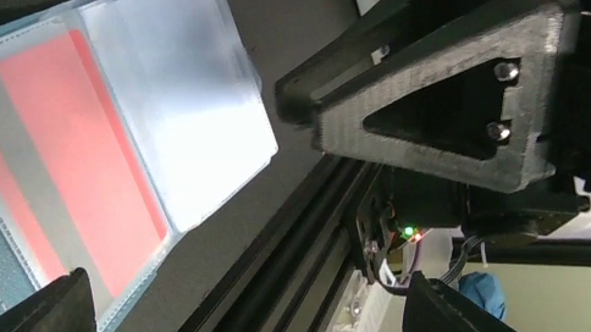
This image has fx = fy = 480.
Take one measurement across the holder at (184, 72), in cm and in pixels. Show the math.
Actual size ≈ 10.2 cm
Edges: (26, 17), (140, 297)
Size in pixels = √((140 - 26)² + (297 - 17)²) = 302 px
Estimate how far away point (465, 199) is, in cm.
39.5
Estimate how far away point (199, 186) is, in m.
0.20
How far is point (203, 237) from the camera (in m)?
0.22
